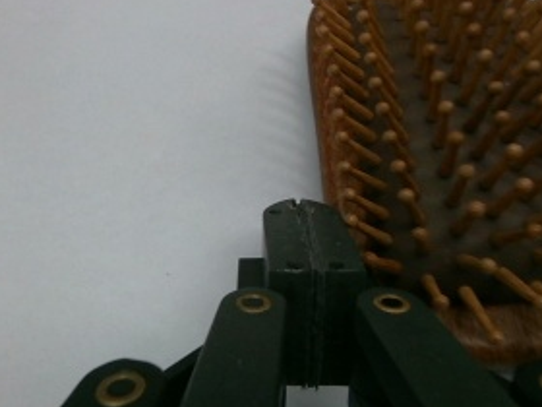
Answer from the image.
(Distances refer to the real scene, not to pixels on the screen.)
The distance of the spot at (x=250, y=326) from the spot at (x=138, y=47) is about 13.0 cm.
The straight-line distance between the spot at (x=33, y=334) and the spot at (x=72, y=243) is 2.6 cm.
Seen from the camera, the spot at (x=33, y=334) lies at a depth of 10.7 cm.
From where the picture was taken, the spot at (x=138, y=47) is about 15.7 cm away.
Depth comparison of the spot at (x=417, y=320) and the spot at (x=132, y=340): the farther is the spot at (x=132, y=340).
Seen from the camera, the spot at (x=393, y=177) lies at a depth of 9.3 cm.
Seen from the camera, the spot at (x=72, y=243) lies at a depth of 11.9 cm.
